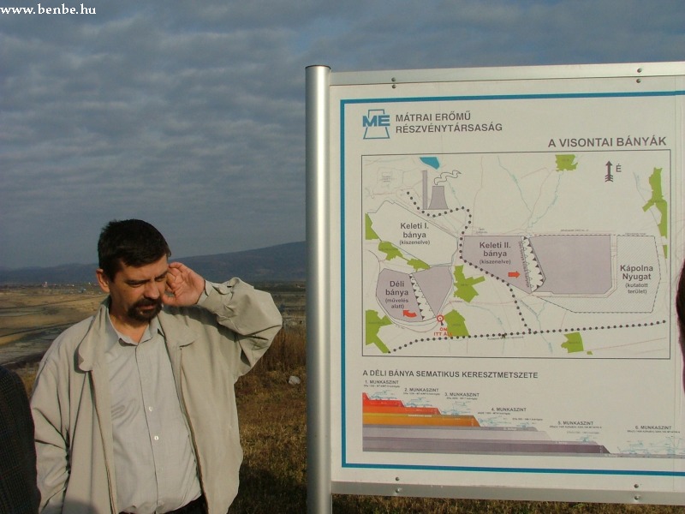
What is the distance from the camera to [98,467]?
3.02 m

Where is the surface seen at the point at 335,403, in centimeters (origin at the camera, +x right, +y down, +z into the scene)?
(-3, 69, 305)

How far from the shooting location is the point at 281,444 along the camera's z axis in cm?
678

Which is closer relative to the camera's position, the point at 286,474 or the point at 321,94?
the point at 321,94

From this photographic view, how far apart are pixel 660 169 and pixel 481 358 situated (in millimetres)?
1172

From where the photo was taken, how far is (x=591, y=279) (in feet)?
9.59

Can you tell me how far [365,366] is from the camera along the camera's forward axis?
9.95 ft

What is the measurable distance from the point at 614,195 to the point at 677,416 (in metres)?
1.03

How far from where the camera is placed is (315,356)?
3002mm

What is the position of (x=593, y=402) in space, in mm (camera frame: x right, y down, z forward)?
(1133, 654, 2920)

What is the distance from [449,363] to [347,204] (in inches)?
34.6

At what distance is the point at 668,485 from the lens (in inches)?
115

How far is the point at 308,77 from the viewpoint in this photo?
10.0 feet

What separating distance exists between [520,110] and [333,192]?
0.93 metres

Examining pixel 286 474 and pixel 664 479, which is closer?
pixel 664 479

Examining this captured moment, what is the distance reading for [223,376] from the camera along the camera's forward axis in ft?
11.4

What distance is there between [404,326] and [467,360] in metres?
0.33

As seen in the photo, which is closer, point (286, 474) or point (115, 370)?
point (115, 370)

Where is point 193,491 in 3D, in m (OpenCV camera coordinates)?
(-0.76, 1.19, 3.29)

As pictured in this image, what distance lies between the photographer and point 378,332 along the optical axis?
302 centimetres

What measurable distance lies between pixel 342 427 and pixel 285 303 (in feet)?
43.5
